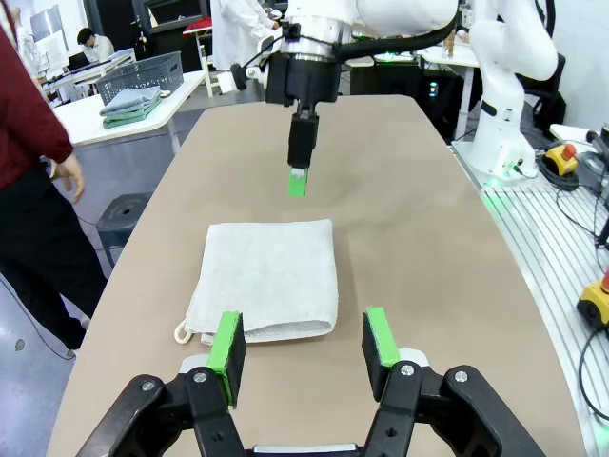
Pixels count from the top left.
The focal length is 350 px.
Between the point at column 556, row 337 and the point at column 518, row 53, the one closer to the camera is the point at column 556, row 337.
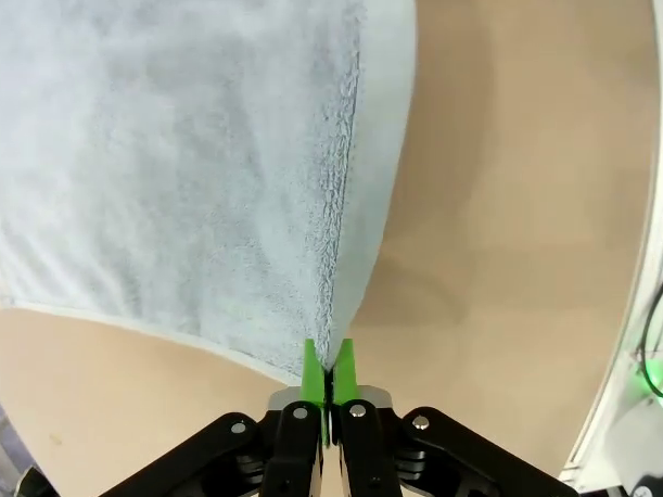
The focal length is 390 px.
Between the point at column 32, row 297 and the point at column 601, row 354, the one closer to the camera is the point at column 601, row 354.
